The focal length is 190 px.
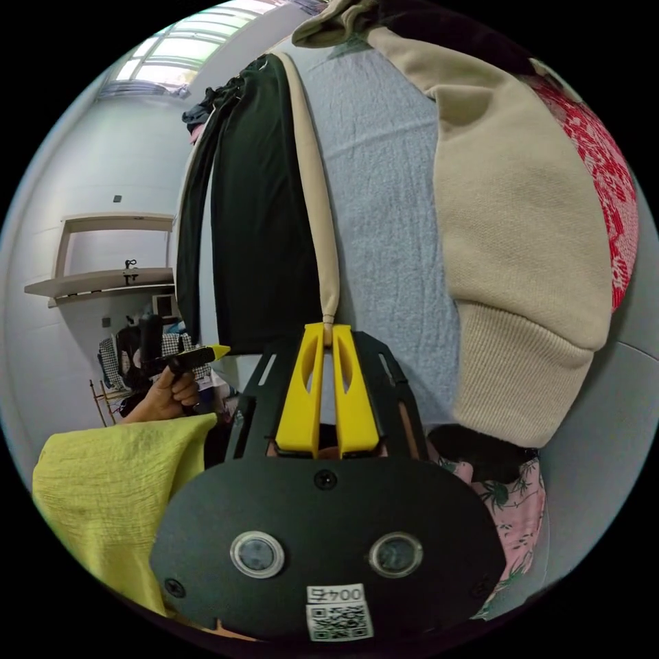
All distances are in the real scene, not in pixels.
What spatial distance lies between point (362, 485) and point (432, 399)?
0.289ft

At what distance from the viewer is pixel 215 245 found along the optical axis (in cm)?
23.8

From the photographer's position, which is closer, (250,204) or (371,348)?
(371,348)

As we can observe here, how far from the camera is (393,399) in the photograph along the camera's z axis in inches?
2.85

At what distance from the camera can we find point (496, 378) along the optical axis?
6.0 cm

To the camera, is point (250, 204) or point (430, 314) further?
point (250, 204)

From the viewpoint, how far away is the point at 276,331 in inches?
7.26

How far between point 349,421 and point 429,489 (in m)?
0.036

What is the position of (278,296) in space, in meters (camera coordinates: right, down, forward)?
(-0.050, -0.035, 0.175)

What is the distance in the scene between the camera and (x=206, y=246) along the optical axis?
0.280 meters

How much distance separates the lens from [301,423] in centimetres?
6.4

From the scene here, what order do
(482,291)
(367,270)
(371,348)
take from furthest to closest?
(367,270) > (371,348) > (482,291)

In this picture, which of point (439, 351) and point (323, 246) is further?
point (323, 246)

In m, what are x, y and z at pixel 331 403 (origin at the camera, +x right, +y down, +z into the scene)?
(0.000, 0.062, 0.162)

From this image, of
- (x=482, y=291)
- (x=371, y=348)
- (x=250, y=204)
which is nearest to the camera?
(x=482, y=291)

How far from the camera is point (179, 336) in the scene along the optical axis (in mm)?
966

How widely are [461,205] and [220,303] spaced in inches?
11.18

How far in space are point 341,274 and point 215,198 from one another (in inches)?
11.23

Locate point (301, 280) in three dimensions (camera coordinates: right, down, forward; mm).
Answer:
(-25, -45, 156)

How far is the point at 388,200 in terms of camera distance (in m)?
0.106

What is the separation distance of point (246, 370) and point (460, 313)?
240 mm

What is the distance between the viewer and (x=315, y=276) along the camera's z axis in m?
0.145

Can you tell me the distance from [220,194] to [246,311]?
0.211 m
